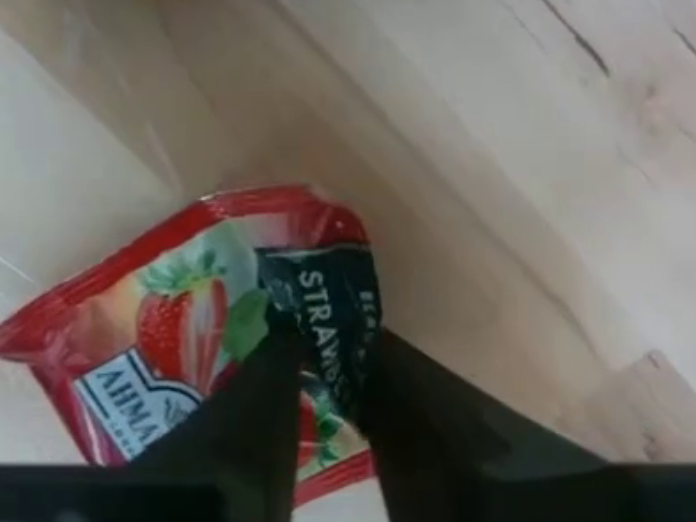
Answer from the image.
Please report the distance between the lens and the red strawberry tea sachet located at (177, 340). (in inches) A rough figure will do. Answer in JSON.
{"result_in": 4}
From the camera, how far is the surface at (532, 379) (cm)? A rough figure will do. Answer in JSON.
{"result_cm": 11}
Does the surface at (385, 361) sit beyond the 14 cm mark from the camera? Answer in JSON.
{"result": false}
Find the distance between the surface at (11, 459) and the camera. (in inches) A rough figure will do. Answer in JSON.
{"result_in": 4}
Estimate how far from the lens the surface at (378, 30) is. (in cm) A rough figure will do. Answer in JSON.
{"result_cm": 9}
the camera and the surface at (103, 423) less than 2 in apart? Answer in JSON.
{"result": false}
